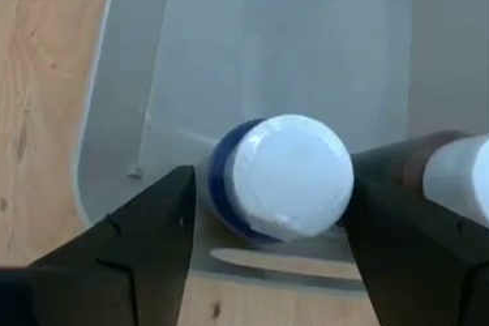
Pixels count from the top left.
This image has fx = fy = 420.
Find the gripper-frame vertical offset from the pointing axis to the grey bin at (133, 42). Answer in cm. up by 2.4 cm
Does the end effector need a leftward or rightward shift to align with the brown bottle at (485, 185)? right
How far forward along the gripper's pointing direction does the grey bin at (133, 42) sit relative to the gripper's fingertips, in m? 0.064 m
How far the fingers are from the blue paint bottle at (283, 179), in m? 0.022 m
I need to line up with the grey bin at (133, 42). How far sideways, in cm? left by 4.6 cm
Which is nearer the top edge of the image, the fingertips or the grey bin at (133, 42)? the grey bin at (133, 42)
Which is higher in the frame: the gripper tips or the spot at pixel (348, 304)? the gripper tips
